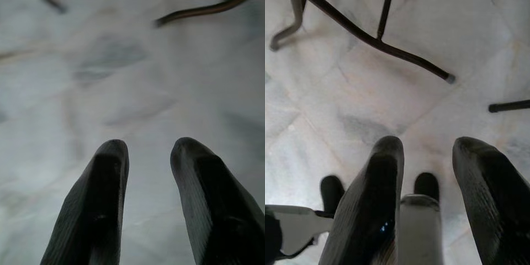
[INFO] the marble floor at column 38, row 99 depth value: 33.6 inches
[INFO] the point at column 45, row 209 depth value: 31.6 inches
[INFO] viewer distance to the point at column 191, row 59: 31.5 inches
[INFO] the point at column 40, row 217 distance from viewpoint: 31.6 inches
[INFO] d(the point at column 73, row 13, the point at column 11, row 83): 14.4 inches
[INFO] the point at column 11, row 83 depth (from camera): 34.9 inches
